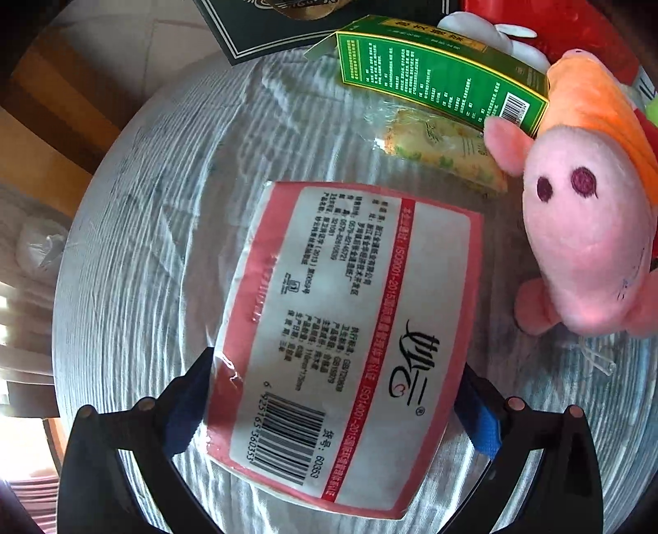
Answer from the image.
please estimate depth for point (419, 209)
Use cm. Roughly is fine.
8 centimeters

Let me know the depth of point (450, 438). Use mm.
89 millimeters

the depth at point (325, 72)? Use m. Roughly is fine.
0.17 meters

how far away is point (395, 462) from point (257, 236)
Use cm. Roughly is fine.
9 centimeters

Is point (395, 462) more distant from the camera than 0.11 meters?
no

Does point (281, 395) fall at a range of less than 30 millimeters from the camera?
no

